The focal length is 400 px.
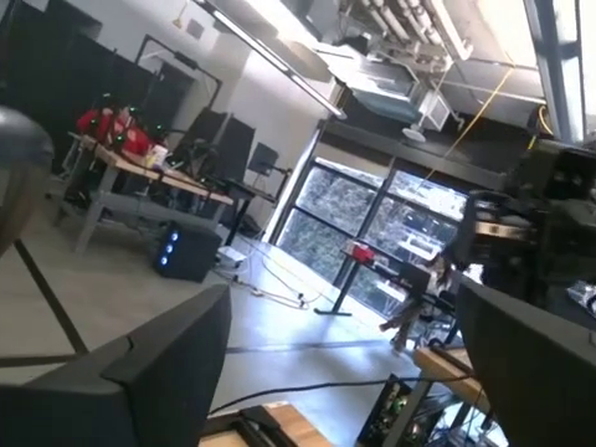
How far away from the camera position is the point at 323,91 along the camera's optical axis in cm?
518.9

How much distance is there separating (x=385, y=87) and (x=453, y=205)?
1.533m

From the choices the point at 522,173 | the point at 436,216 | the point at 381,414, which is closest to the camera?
the point at 522,173

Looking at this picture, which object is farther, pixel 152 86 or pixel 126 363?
pixel 152 86

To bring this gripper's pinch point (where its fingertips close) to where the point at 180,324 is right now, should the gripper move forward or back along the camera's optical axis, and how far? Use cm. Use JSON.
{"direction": "back", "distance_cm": 3.0}

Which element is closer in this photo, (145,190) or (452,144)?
(145,190)

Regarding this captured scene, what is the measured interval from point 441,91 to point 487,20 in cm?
137.5

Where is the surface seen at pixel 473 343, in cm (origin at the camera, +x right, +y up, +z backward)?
(4.3, -2.9, -9.6)

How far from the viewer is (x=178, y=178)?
3424 mm

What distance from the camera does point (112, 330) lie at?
2.442 metres

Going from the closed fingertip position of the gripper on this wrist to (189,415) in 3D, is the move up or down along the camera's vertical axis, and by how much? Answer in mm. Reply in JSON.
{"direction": "down", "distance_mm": 17}

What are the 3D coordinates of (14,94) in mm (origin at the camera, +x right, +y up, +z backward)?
(-2408, 1091, -3488)

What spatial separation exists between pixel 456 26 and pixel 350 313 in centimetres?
328.6

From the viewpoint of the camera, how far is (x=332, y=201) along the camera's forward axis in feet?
17.717

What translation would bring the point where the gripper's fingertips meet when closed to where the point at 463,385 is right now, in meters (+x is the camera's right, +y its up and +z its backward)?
(0.673, -0.652, -1.518)

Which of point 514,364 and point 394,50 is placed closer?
point 514,364

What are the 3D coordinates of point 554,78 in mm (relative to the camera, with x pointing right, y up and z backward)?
(1480, 834, -2254)

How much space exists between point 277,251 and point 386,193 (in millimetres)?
1682

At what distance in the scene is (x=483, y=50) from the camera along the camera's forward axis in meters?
3.492

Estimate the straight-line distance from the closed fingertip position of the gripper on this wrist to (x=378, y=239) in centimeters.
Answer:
496.1

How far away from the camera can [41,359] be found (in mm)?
1951

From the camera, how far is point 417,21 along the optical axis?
3223mm

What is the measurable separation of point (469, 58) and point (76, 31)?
3.589 metres

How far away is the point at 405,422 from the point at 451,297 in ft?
8.265

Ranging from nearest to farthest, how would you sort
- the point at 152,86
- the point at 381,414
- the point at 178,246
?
the point at 381,414 < the point at 178,246 < the point at 152,86

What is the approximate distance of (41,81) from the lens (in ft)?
11.749

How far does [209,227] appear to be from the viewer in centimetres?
392.8
